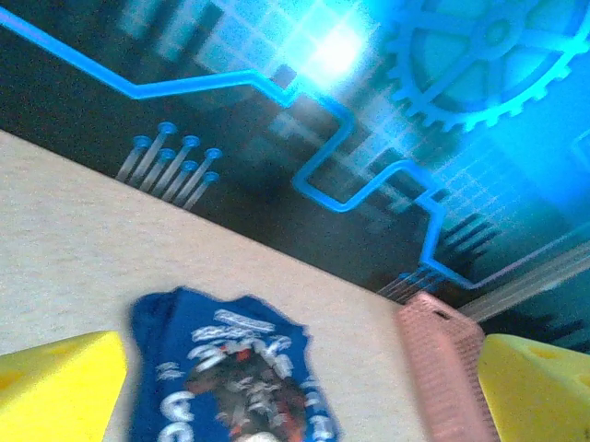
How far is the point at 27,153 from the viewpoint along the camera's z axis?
464 mm

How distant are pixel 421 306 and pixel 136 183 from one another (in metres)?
0.642

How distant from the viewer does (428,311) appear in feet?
2.684

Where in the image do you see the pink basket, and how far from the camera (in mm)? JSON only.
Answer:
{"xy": [442, 369], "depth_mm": 695}

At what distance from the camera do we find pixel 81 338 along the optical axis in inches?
3.34

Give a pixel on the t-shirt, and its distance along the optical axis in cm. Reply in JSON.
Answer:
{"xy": [231, 373], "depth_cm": 41.7}

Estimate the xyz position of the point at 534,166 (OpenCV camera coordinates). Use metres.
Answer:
(0.419, -0.095, 0.622)

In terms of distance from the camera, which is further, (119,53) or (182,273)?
(182,273)

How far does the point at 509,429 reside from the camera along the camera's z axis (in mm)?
81

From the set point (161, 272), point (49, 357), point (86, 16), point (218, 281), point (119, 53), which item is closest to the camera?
point (49, 357)

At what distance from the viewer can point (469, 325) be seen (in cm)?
91.9

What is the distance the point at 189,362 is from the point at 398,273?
1.768 ft

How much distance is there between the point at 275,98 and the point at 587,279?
0.798 meters

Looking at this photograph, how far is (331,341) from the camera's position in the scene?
64.5 cm

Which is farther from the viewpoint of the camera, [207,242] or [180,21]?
[207,242]

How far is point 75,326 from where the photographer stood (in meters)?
0.380

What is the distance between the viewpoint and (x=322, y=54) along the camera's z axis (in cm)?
44.7

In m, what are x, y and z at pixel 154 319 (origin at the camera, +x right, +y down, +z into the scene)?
(-0.166, 0.116, 0.421)

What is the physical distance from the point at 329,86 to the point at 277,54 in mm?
82
